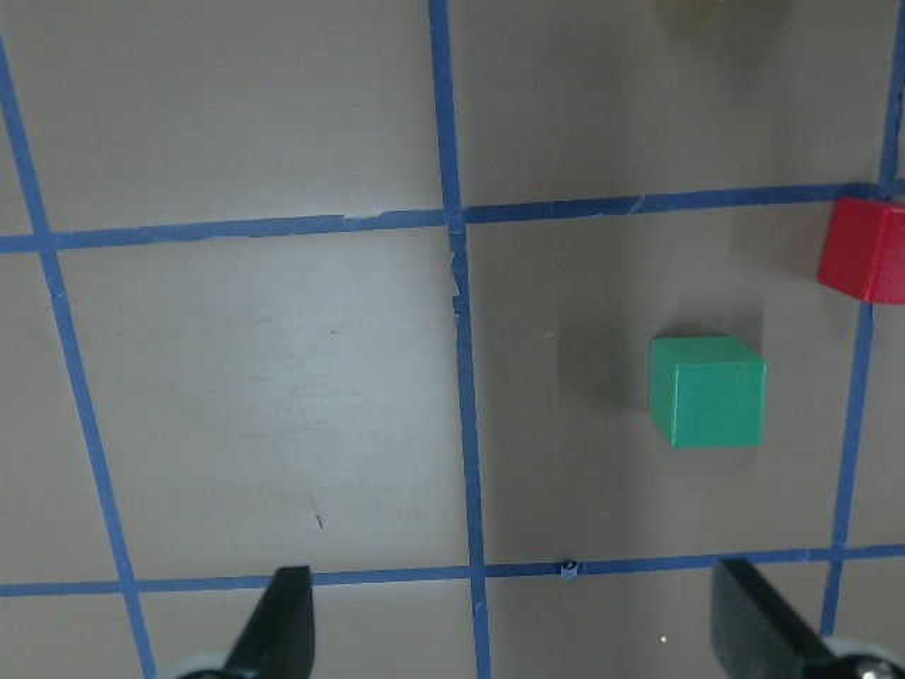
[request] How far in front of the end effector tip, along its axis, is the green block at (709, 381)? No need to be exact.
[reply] The gripper's remaining advance to be level with the green block at (709, 381) is 0.19 m.
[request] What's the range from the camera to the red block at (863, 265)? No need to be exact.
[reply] Looking through the camera, the red block at (863, 265) is about 0.34 m away.
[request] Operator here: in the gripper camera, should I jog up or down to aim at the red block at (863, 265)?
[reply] Pointing the TCP at the red block at (863, 265) means moving it in the image up.
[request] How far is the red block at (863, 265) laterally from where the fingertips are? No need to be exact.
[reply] The sideways correction needed to align the end effector with the red block at (863, 265) is 0.20 m right.
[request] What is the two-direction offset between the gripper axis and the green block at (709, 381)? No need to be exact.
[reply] In the wrist camera view, aligning the jaws with the green block at (709, 381) takes a move of 0.12 m right and 0.01 m up.
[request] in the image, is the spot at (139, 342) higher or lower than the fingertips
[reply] In the image, the spot at (139, 342) appears higher than the fingertips.
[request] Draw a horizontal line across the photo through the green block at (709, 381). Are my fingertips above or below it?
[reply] In the photo, the fingertips are below the green block at (709, 381).
